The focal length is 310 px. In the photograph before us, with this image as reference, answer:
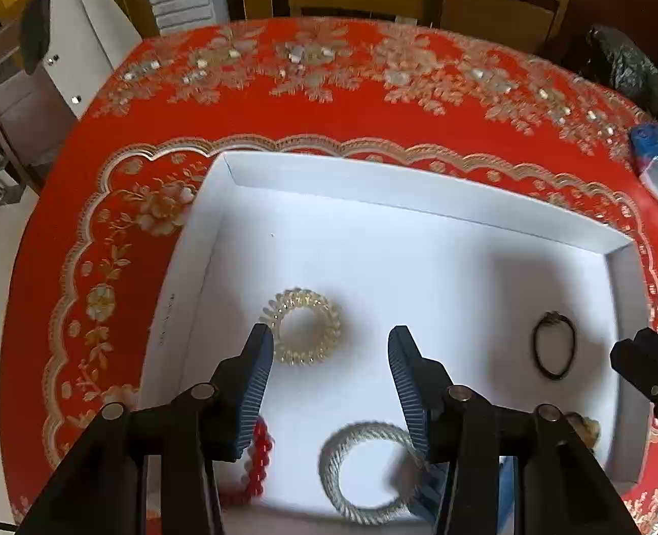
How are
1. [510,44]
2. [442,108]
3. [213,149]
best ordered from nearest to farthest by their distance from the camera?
[213,149] → [442,108] → [510,44]

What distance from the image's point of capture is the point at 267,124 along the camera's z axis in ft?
0.76

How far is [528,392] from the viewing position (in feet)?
0.52

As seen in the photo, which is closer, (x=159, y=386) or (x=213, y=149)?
(x=159, y=386)

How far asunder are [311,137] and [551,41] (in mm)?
868

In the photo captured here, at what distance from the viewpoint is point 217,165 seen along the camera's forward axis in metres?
0.17

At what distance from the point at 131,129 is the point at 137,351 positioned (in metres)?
0.21

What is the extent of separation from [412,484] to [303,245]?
156 millimetres

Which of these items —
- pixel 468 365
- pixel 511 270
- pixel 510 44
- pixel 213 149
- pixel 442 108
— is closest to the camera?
pixel 468 365

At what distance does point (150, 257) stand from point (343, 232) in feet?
0.43

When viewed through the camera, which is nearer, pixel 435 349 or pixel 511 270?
pixel 435 349

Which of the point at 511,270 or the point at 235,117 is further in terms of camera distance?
the point at 235,117

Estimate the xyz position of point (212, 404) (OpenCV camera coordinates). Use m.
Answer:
(-0.031, 0.037, 0.073)

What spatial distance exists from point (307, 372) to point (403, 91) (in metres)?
0.26

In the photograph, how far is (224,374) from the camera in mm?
87

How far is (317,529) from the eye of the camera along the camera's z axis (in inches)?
4.94

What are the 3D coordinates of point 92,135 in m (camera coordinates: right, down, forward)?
(-0.243, -0.133, 0.230)

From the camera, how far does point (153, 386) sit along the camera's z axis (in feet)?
0.43

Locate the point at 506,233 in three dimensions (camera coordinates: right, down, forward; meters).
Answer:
(0.130, -0.024, 0.201)

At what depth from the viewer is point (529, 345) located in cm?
17.1

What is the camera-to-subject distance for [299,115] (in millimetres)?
237

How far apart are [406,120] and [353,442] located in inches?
9.61

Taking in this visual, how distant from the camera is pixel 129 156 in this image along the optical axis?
8.59 inches
